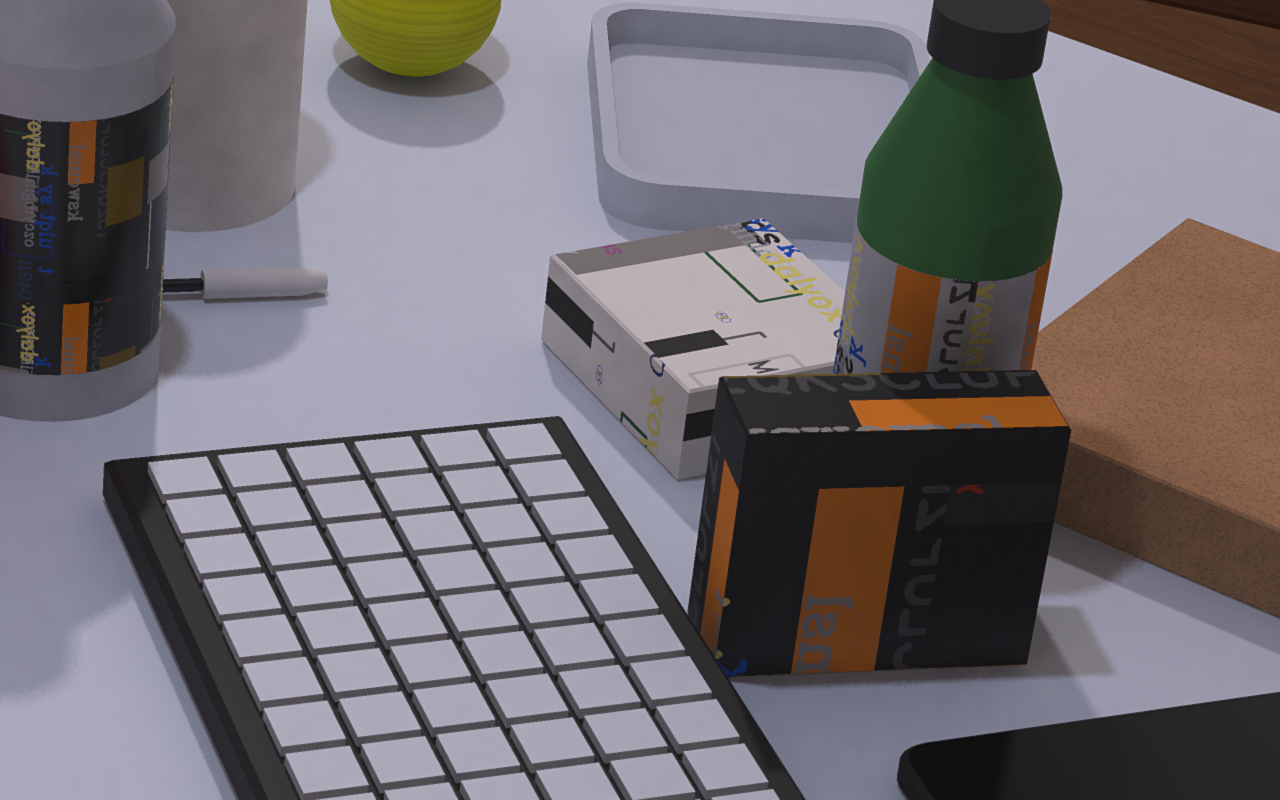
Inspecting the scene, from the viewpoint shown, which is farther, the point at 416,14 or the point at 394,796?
the point at 416,14

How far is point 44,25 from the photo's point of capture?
1035mm

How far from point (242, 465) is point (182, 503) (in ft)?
0.083

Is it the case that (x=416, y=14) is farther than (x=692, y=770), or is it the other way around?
(x=416, y=14)

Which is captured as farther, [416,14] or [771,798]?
[416,14]

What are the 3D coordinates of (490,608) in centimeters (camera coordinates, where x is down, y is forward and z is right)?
(5.3, 100.4, -3.8)

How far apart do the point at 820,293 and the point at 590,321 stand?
0.222 ft

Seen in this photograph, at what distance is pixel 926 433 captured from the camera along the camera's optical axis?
991mm

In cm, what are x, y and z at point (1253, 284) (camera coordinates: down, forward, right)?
(-3.4, 117.8, 18.3)

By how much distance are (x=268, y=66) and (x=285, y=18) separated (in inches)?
0.60

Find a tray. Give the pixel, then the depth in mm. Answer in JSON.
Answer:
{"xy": [741, 114], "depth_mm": 1293}

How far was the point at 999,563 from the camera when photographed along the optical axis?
101.8 cm

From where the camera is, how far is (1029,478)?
100.5cm

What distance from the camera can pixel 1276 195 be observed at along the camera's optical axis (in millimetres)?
1290

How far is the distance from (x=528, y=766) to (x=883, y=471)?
121mm

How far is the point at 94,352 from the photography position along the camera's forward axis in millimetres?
1084

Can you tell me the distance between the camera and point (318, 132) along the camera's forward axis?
1.257m

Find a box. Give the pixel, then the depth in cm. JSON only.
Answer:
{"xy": [876, 520], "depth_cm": 100.2}

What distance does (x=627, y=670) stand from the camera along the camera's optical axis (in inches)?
39.05
